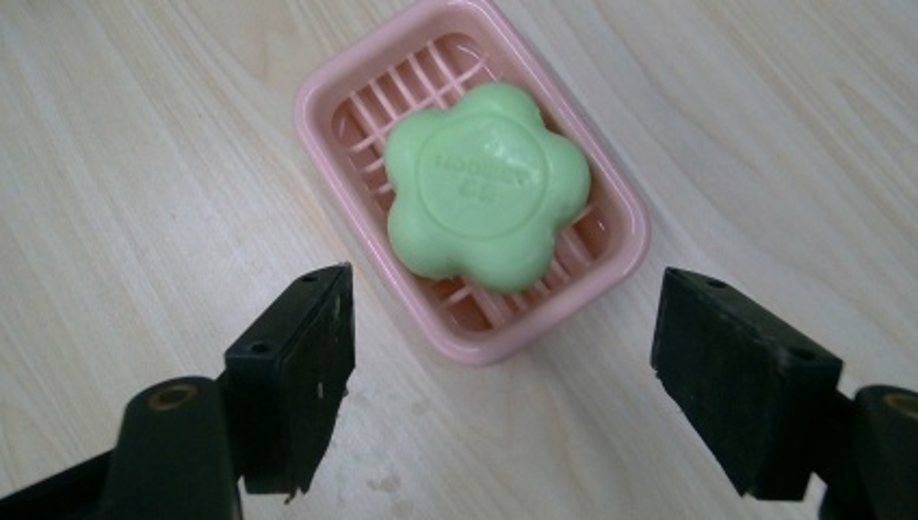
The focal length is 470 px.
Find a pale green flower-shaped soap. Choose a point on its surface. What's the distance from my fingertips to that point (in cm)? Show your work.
Where the fingertips would meet: pixel (495, 287), depth ≈ 11.2 cm
Pale green flower-shaped soap: pixel (488, 176), depth ≈ 13.8 cm
Ahead = object depth − fingertip depth = 13.8 − 11.2 = 2.6 cm
Right of the fingertips ≈ 0.0 cm
Down from the fingertips ≈ -3.1 cm
Total distance = √(ahead² + right² + down²) = √(2.6² + 0.0² + (-3.1)²) = 4.0 cm
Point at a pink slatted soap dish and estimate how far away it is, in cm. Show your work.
Location: (447, 48)
Opposite edges: (374, 33), (566, 317)
Size in the image = √((566 − 374)² + (317 − 33)²) = 343 px
Actual size ≈ 11.9 cm
Depth = focal length × actual size ÷ size in the image = 470 × 11.9 ÷ 343 = 16.3 cm
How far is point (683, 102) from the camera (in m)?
0.187
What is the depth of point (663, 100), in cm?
18.8
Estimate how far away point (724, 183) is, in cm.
18.3
